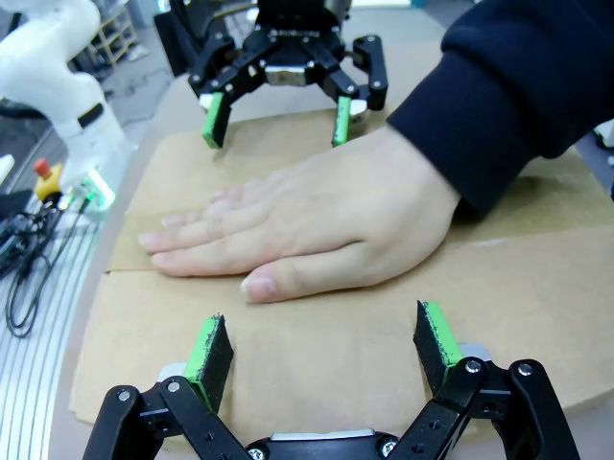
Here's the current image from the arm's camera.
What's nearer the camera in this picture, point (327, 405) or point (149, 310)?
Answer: Point (327, 405).
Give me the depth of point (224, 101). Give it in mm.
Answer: About 242 millimeters.
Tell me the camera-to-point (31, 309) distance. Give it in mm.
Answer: About 468 millimeters.
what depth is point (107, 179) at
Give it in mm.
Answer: About 562 millimeters.
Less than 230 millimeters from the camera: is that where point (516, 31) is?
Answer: Yes.
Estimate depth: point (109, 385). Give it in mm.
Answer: About 143 millimeters.
